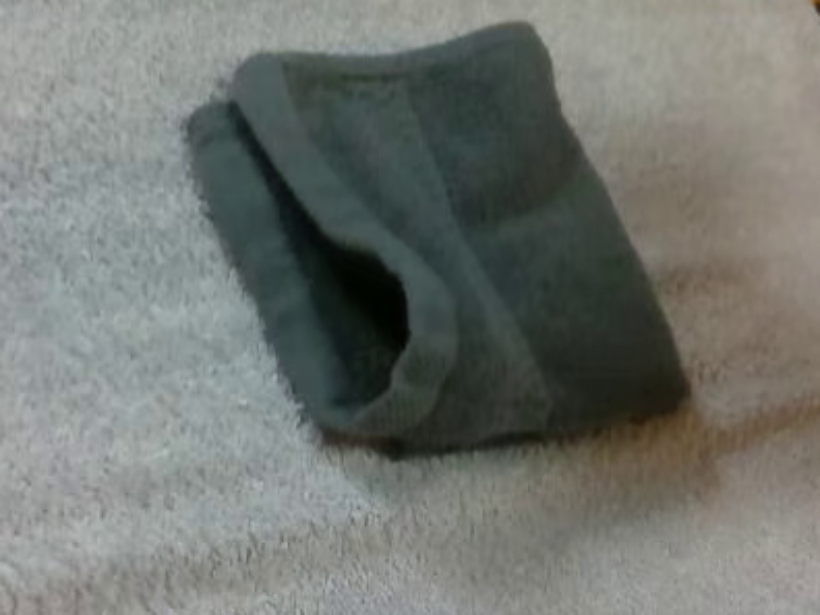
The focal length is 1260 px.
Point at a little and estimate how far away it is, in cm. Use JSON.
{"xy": [448, 232], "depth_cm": 41.8}
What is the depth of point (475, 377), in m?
0.402
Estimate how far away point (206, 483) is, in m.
0.351
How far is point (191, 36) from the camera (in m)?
0.412
